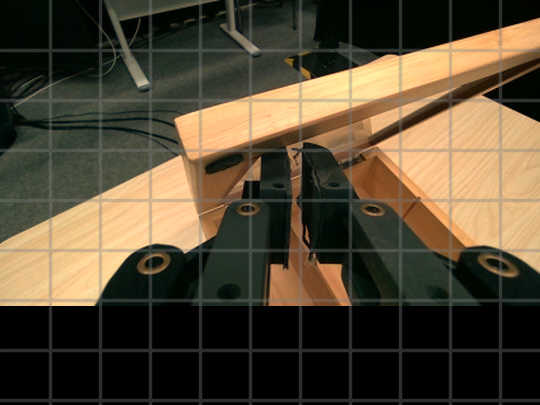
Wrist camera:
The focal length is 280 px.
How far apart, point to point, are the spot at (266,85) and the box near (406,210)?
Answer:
143.5 cm
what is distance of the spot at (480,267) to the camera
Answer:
5.5 cm
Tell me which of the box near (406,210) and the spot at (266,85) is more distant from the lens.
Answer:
The spot at (266,85)
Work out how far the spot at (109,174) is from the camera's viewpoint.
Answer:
117.9 cm
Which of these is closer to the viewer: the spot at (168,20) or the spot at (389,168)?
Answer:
The spot at (389,168)
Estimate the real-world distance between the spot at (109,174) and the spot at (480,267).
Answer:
134.1 cm
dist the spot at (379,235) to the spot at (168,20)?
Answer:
247.4 cm
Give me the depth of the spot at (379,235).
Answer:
6.2 cm
